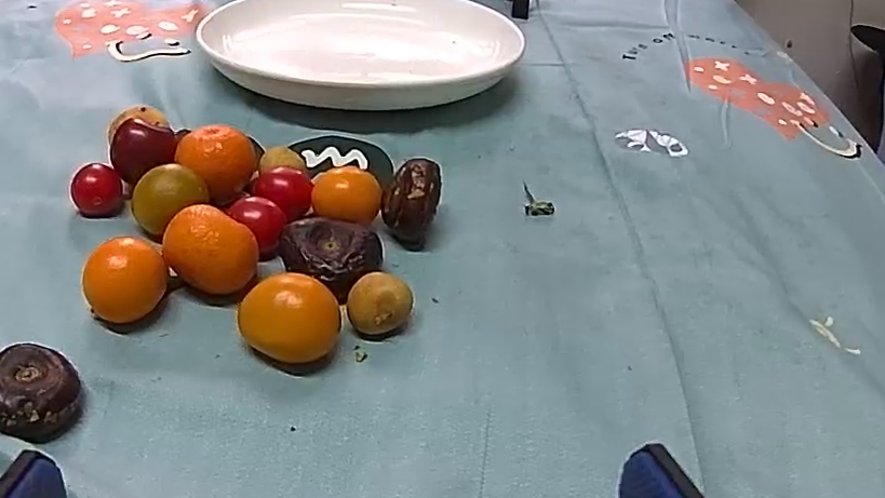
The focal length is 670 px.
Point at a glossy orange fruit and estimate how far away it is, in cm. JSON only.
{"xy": [124, 278], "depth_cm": 27.7}
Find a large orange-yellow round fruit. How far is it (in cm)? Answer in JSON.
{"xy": [286, 317], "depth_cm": 26.0}
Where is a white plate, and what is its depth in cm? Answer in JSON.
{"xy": [322, 44], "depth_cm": 53.9}
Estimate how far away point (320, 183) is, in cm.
33.6
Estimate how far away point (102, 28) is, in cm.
57.7
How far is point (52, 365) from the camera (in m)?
0.249
